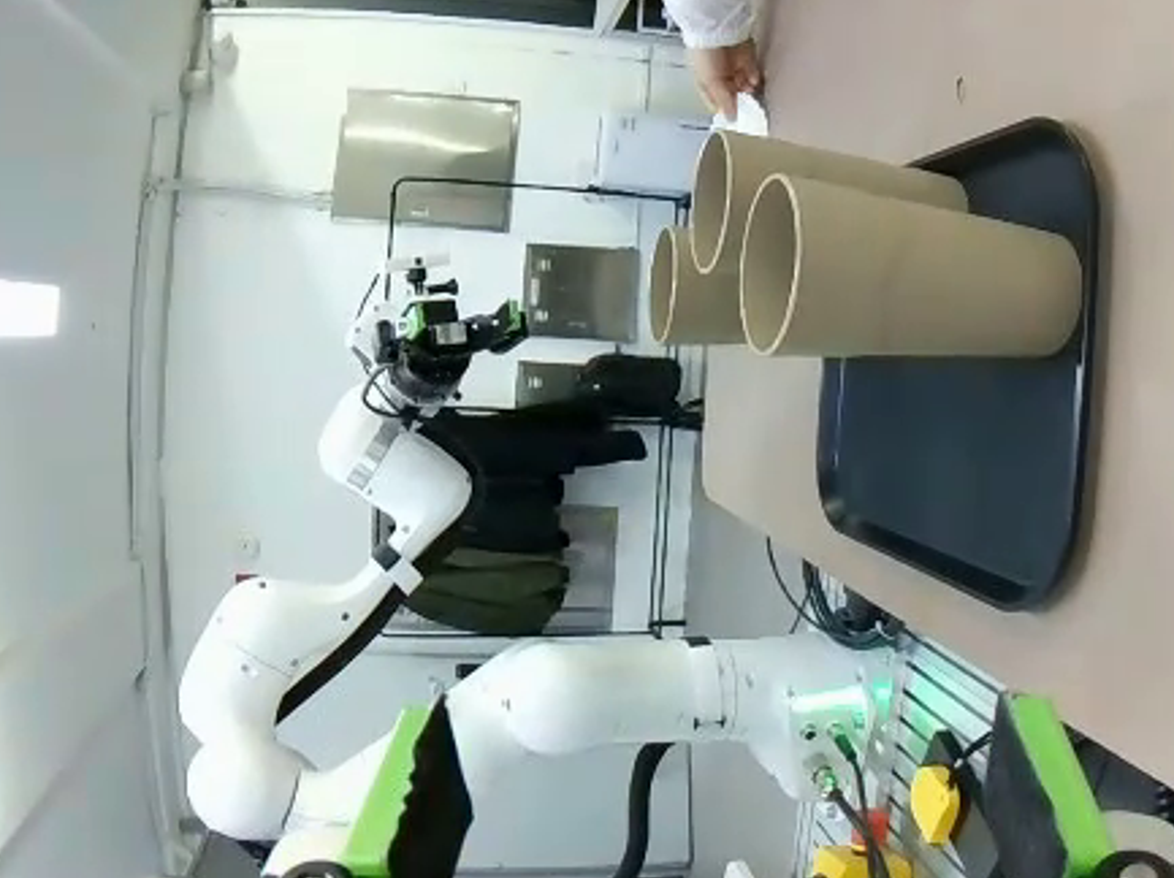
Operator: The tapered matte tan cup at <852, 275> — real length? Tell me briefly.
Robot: Around 172 millimeters, longest side.
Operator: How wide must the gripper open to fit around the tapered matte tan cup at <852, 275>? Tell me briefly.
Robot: I'd put it at 69 millimeters.
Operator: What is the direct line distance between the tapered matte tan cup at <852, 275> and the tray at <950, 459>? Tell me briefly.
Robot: 213 millimeters or so.
